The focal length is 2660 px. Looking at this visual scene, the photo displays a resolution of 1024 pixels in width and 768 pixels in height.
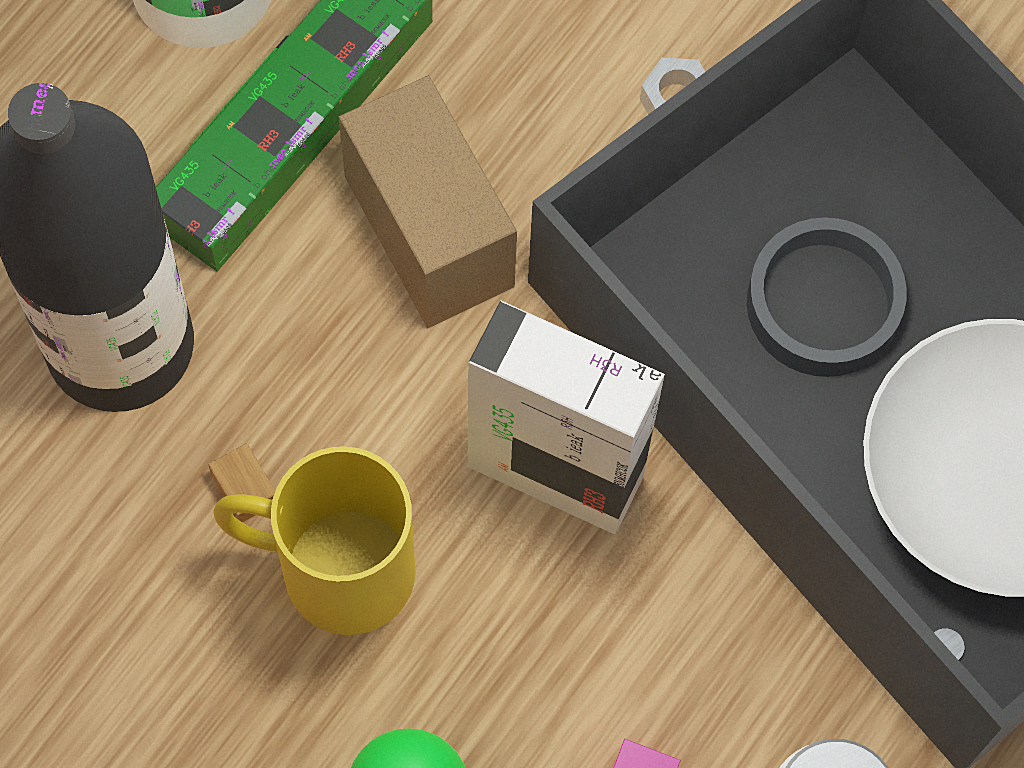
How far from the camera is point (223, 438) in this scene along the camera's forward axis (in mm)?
1544

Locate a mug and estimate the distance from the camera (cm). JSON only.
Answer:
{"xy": [336, 536], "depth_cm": 152.1}

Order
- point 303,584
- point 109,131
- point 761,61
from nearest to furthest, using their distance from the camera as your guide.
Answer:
point 109,131
point 303,584
point 761,61

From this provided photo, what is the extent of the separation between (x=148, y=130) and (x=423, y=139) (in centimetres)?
19.4

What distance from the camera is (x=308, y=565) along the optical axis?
1515 millimetres

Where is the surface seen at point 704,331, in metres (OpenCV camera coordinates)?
(0.113, -0.031, 1.568)

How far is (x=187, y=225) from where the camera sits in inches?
60.93

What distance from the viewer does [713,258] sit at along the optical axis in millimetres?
1584

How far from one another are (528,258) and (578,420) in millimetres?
229

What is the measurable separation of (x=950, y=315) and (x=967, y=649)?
0.202 metres

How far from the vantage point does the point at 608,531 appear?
1527mm

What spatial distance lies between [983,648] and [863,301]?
0.218 meters

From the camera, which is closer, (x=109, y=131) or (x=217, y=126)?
(x=109, y=131)

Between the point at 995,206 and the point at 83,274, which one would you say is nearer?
the point at 83,274

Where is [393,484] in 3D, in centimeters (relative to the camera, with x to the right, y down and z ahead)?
(-6.4, 5.4, 143.4)

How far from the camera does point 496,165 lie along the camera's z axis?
5.266 ft

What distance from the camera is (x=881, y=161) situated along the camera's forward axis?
5.272ft

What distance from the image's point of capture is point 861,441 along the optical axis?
60.88 inches
